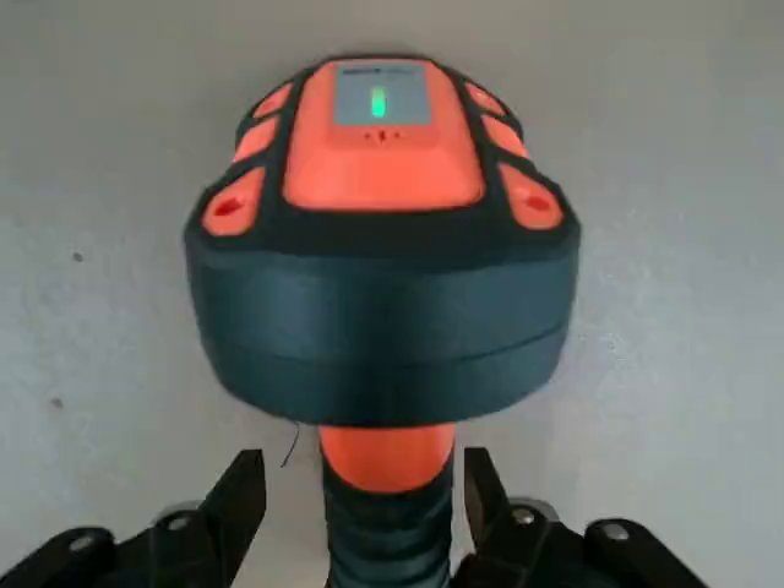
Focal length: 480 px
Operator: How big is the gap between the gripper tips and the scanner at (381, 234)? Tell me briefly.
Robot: Roughly 4.3 inches.
